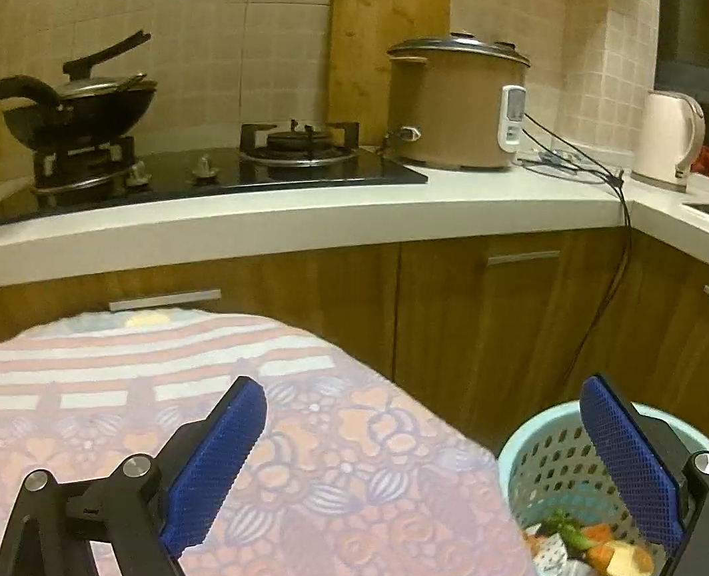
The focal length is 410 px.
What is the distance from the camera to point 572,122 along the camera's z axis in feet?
3.452

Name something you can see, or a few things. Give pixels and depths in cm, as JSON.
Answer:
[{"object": "pink patterned cloth", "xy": [304, 492], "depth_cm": 25.0}]

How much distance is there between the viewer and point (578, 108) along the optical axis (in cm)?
101.6

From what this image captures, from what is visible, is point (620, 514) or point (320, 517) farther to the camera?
point (620, 514)

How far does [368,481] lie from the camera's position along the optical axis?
26.1 centimetres

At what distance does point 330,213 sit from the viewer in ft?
1.487

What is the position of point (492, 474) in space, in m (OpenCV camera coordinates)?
(0.097, 0.141, 0.271)

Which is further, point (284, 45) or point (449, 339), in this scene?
point (284, 45)

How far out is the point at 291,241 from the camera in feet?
1.489

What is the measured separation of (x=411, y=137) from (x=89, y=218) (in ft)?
1.705

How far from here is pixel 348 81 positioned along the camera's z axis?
0.875m

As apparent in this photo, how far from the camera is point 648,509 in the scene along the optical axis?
0.057m

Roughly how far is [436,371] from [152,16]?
0.980m

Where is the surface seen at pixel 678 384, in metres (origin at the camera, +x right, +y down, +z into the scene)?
(0.552, 0.180, 0.533)

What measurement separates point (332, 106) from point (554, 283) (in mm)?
628

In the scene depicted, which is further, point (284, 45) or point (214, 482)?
point (284, 45)

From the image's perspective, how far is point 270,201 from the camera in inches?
18.08

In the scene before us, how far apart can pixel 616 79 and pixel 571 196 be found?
0.714 meters
